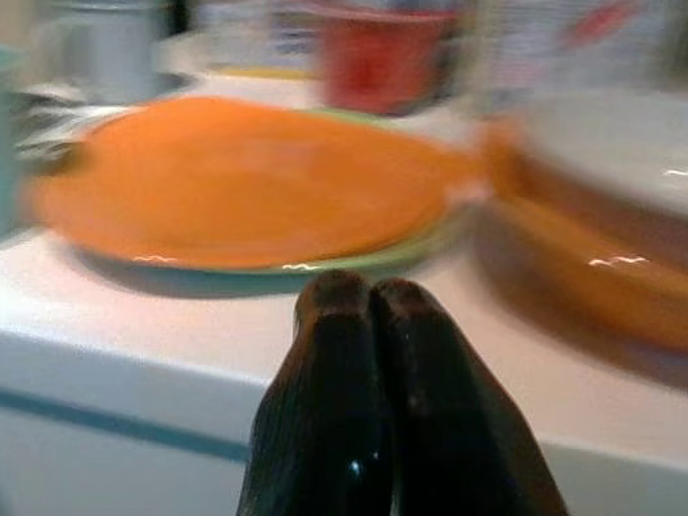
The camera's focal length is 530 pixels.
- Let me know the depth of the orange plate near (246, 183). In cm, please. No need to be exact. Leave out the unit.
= 31
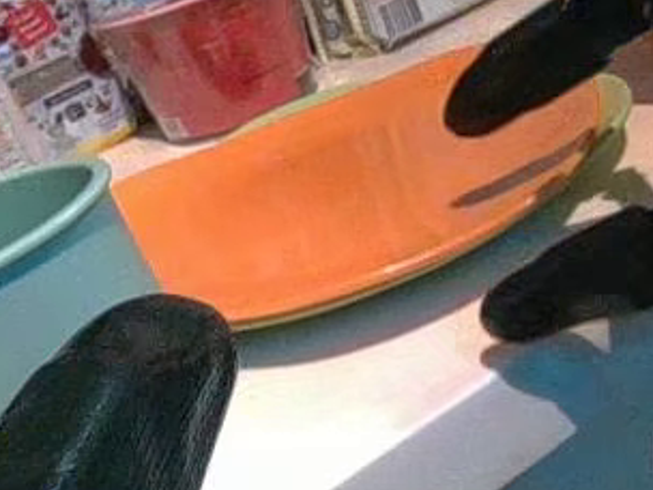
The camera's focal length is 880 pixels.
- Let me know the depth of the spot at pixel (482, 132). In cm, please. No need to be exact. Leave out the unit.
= 27
